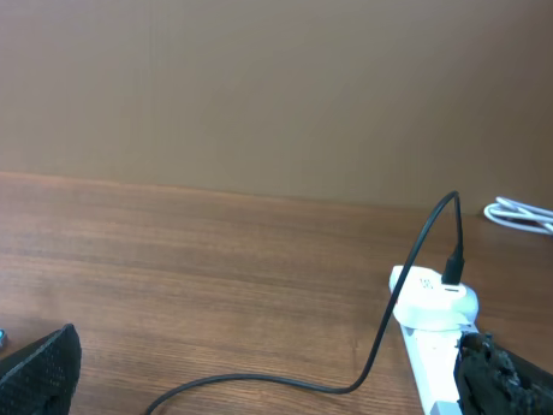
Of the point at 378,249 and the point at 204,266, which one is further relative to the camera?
the point at 378,249

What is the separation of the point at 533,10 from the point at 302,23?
30.2 centimetres

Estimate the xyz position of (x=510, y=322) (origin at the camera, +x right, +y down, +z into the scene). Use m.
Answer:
(0.241, 0.119, 0.404)

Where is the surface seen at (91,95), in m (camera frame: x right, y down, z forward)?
(-0.285, -0.172, 0.593)

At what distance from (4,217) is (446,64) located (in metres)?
0.643

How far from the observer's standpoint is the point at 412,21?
52.6 cm

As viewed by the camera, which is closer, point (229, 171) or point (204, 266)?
point (204, 266)

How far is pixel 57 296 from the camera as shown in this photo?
382mm

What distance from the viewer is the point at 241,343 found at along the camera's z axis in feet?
1.141

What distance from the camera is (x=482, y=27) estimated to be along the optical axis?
525mm

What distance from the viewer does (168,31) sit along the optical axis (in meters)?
0.548

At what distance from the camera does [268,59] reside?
55.8 centimetres

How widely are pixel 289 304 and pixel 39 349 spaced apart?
0.336m

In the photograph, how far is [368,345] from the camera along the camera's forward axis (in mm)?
358

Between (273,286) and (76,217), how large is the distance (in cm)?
30.1

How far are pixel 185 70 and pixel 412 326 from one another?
45.7 cm

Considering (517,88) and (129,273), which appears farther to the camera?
(517,88)

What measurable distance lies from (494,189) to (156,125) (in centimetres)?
54.6

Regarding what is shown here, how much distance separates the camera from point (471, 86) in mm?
559

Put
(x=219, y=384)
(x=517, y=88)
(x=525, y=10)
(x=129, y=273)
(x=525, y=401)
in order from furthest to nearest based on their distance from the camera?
(x=517, y=88) > (x=525, y=10) > (x=129, y=273) > (x=219, y=384) > (x=525, y=401)

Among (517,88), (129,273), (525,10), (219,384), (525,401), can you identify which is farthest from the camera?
(517,88)

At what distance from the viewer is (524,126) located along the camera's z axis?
1.907 ft

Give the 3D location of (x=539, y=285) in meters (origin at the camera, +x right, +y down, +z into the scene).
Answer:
(0.316, 0.094, 0.471)
